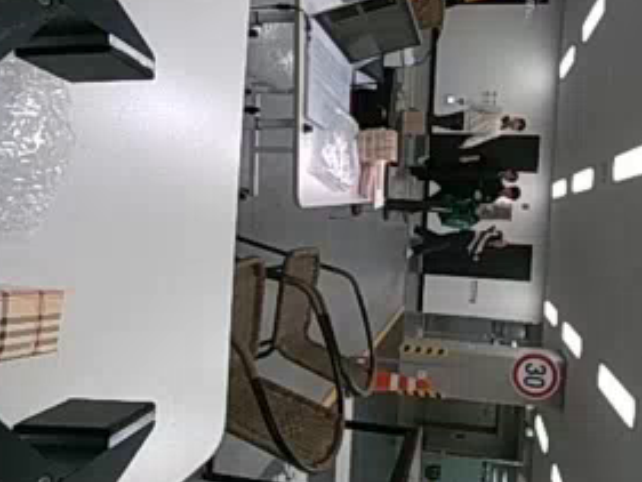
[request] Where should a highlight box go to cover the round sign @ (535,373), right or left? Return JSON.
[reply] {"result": "right"}
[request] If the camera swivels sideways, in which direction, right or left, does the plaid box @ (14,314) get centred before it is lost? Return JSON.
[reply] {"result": "left"}
